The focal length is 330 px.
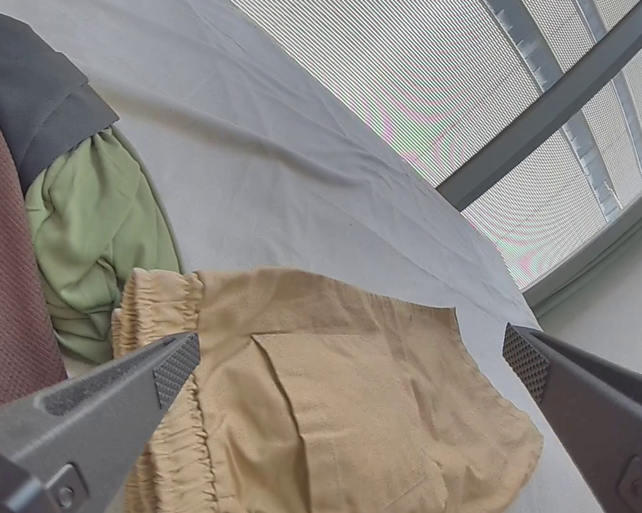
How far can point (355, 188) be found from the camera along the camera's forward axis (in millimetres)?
577

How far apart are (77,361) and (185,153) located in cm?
20.7

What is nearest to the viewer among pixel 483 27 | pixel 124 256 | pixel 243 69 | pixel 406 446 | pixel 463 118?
pixel 124 256

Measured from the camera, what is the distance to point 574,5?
845 mm

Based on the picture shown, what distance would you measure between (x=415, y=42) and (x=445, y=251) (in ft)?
2.524

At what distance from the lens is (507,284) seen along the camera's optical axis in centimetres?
114.6

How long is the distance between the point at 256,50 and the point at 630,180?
2077 mm

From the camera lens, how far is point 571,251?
1709 mm

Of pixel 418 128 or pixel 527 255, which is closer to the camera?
pixel 418 128

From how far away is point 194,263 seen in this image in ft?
0.781

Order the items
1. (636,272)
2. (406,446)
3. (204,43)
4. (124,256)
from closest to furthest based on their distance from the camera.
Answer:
(124,256), (406,446), (204,43), (636,272)

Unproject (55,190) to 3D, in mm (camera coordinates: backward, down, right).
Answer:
(-144, -27, -141)

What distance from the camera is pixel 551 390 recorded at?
0.069 m

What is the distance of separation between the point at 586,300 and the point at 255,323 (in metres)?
2.196

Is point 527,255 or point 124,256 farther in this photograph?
point 527,255

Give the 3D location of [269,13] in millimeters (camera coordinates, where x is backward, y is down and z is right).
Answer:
(-869, -783, -188)

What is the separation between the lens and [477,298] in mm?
727

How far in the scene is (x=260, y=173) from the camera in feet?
1.212

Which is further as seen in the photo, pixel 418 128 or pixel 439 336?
pixel 418 128

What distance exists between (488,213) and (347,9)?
3.779 ft

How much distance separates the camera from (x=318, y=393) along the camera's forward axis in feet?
0.624

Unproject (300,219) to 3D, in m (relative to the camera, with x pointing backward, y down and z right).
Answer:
(-0.382, -0.043, -0.024)

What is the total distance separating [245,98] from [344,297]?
1.125 ft
